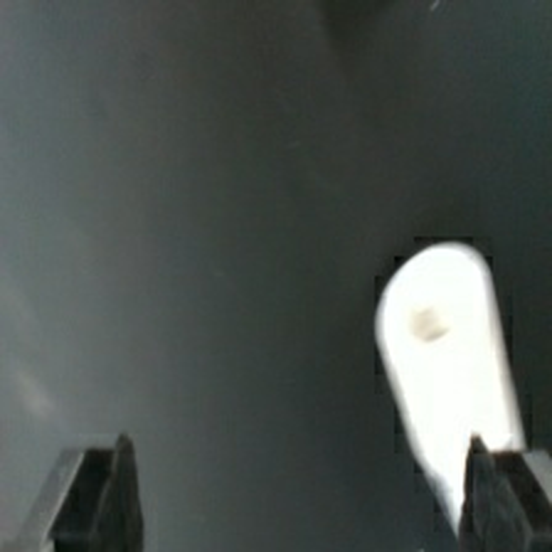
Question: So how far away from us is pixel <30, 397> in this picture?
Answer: approximately 16.9 cm

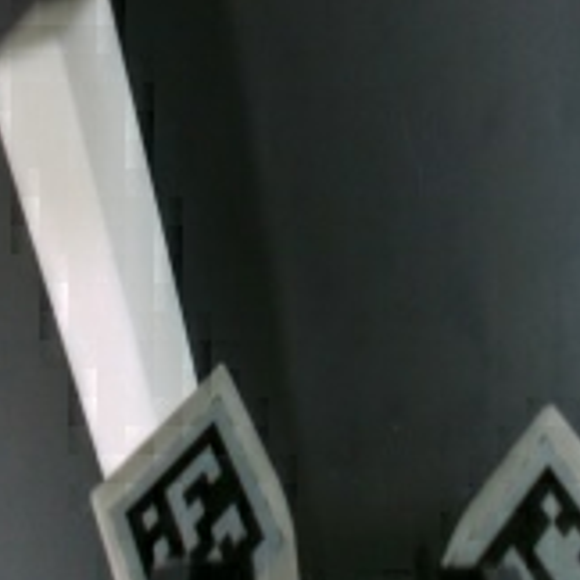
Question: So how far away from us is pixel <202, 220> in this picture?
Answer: approximately 17.9 cm

